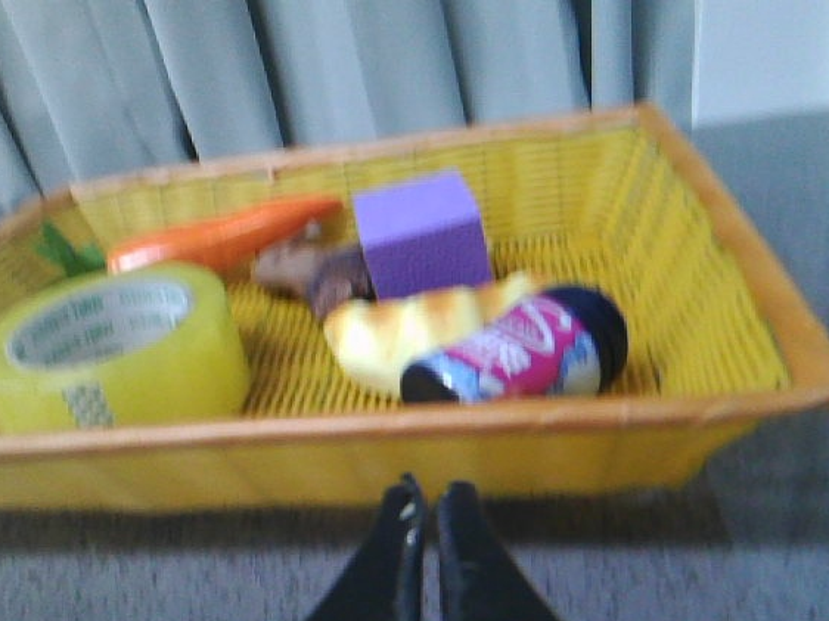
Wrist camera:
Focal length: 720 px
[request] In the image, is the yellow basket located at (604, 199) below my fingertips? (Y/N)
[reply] N
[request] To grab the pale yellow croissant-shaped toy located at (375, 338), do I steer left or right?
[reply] Left
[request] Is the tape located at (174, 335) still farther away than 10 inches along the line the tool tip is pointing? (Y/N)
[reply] N
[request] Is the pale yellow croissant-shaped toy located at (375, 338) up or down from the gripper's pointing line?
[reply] Down
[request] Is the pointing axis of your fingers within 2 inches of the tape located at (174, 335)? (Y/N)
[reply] N
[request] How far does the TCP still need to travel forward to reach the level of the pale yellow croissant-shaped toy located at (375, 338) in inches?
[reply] About 7.7 inches
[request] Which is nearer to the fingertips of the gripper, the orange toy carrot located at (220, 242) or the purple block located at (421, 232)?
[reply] The purple block
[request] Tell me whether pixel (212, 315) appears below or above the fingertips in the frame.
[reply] Above
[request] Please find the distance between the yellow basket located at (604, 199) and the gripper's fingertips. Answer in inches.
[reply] About 13.5 inches
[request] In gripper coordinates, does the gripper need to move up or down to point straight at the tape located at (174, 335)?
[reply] Down
